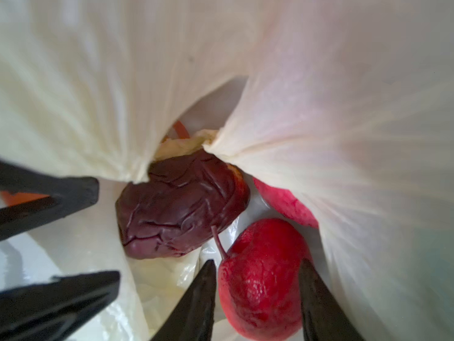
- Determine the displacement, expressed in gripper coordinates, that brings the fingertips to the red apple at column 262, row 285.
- Right 0.002m, down 0.022m, forward 0.008m
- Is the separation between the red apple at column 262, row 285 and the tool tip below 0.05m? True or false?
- True
